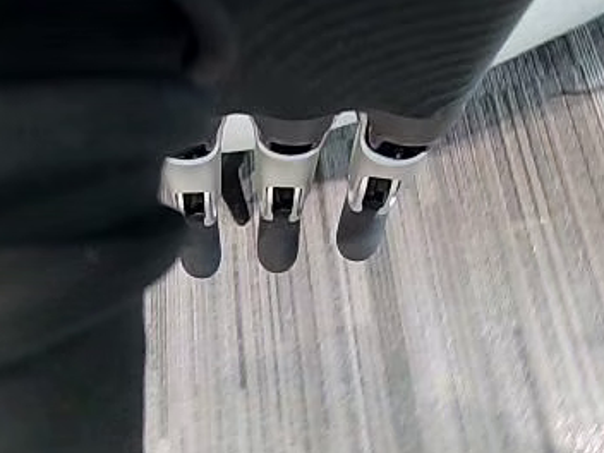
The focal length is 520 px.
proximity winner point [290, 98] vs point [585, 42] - Point [290, 98].
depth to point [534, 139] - 25 inches.
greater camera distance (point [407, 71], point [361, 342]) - Point [361, 342].
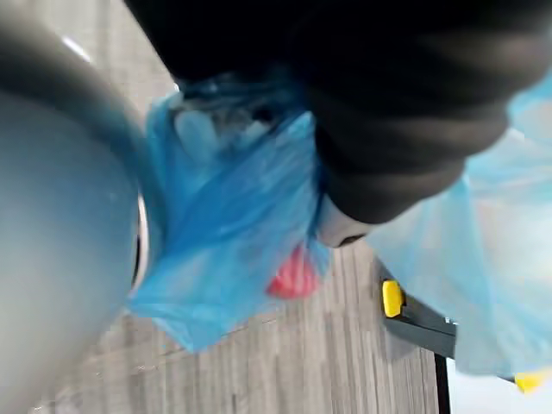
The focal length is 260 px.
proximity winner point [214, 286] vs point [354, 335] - Point [214, 286].
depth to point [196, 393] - 23 inches.
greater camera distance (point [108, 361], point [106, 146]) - Point [108, 361].
